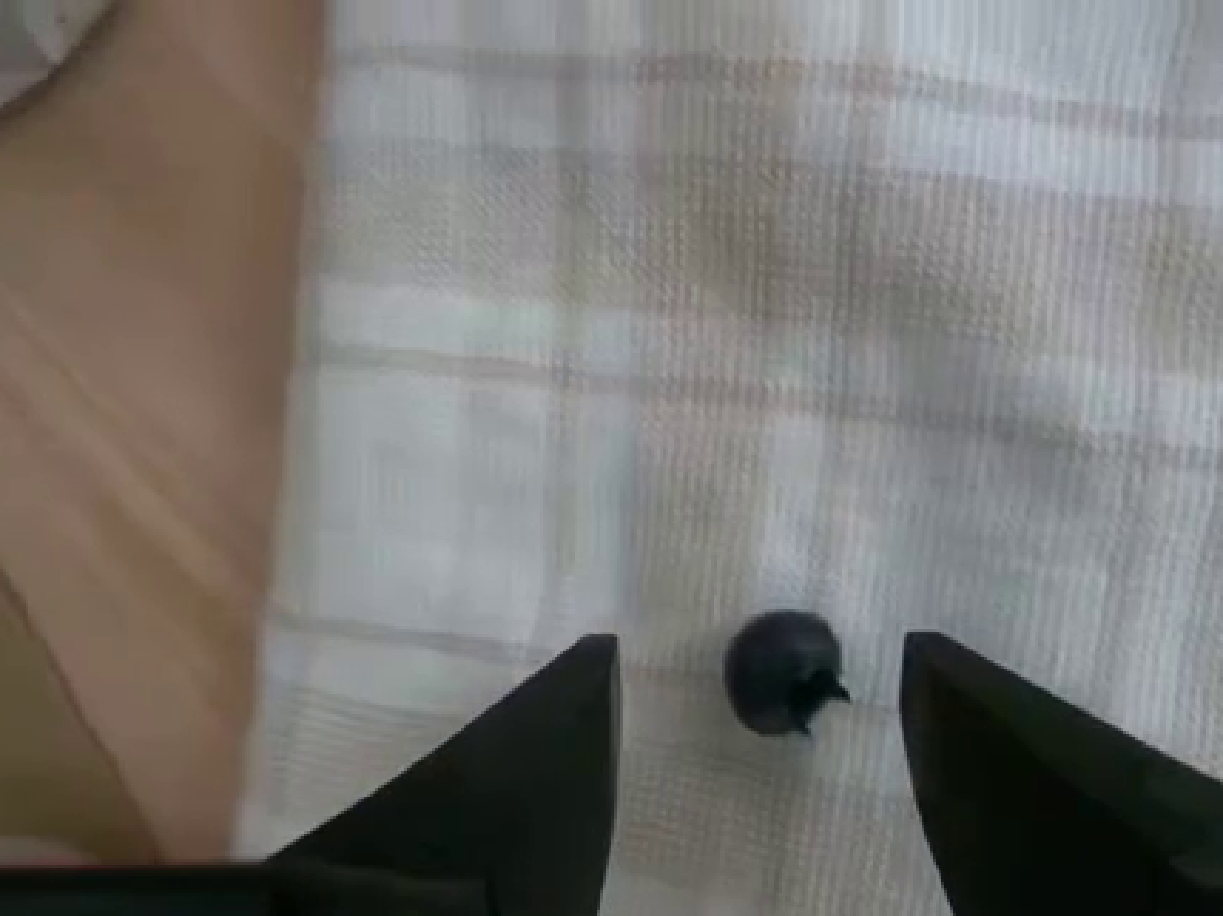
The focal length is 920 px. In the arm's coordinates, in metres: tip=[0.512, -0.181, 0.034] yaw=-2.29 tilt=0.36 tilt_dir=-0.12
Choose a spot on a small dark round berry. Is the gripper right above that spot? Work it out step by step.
Small dark round berry: pixel (786, 675)
Going straight down, the gripper lands at: (779, 663)
Error right in the image ≈ 0.001 m
Error up in the image ≈ -0.002 m
Image right, in the arm's axes = (cos(yaw), sin(yaw)) = (cos(-2.29), sin(-2.29)) = (-0.659, -0.752)
Image up, in the arm's axes = (-sin(yaw), cos(yaw)) = (0.752, -0.659)
Move = error right × image right + error up × image up = 0.001 × (-0.659, -0.752) + (-0.002) × (0.752, -0.659) = (-0.002, 0.001) m
Goal = tip + move = (0.512, -0.181) + (-0.002, 0.001) = (0.510, -0.180) m
Distance to move = √((-0.002)² + 0.001²) = 0.002 m
Lined up (within 0.02 m)? 0.002 < 0.02, so yes
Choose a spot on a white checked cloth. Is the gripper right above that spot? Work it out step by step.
White checked cloth: pixel (1042, 314)
Going straight down, the gripper lands at: (779, 663)
Error right in the image ≈ 0.031 m
Error up in the image ≈ 0.043 m
Image right, in the arm's axes = (cos(yaw), sin(yaw)) = (cos(-2.29), sin(-2.29)) = (-0.659, -0.752)
Image up, in the arm's axes = (-sin(yaw), cos(yaw)) = (0.752, -0.659)
Move = error right × image right + error up × image up = 0.031 × (-0.659, -0.752) + 0.043 × (0.752, -0.659) = (0.012, -0.052) m
Goal = tip + move = (0.512, -0.181) + (0.012, -0.052) = (0.524, -0.233) m
Distance to move = √(0.012² + (-0.052)²) = 0.053 m
Lined up (within 0.02 m)? 0.053 ≥ 0.02, so no
